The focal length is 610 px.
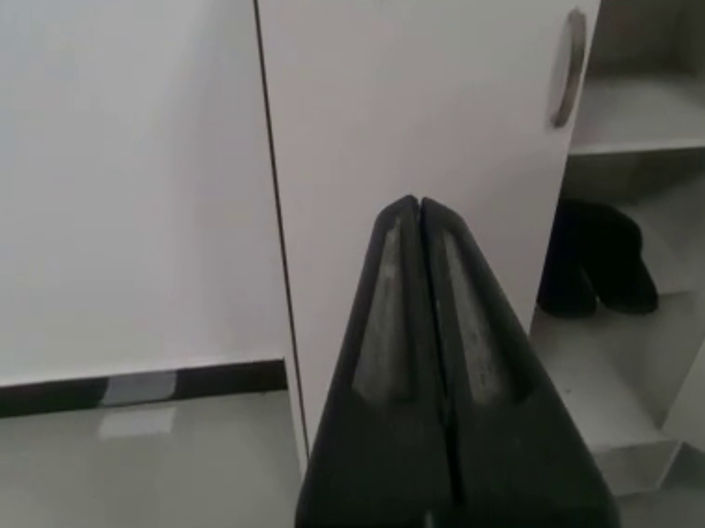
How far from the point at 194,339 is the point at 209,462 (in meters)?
0.188

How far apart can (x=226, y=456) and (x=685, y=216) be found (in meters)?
0.700

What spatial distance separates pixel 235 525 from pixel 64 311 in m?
0.391

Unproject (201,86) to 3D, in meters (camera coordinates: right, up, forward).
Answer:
(-0.174, 0.206, 0.703)

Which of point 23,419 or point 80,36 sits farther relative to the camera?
point 23,419

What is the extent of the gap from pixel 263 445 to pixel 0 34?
2.047 ft

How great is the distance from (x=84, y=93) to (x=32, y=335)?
416 mm

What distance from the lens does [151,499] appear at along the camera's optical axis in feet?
2.782

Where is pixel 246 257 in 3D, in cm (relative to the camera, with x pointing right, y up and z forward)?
(-15.0, 1.0, 87.3)

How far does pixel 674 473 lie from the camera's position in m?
0.922

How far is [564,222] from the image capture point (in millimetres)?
765

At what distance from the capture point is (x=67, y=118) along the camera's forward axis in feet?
2.331

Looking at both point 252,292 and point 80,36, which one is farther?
point 252,292

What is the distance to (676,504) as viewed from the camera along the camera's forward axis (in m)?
0.891

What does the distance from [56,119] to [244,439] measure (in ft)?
1.668

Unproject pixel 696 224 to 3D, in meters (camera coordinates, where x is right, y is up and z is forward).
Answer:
(0.416, 0.049, 0.721)

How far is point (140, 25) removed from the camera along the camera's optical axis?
652mm

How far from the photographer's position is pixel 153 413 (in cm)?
94.6

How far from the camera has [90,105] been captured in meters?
0.703

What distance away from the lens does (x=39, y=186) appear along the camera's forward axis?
2.507ft
